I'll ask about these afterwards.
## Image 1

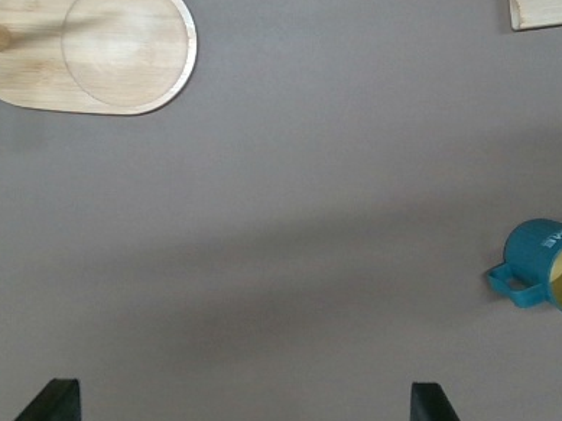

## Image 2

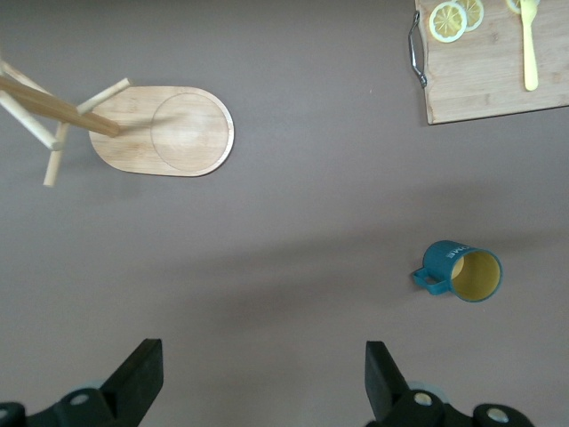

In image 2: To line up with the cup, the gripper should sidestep right.
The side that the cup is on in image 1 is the right.
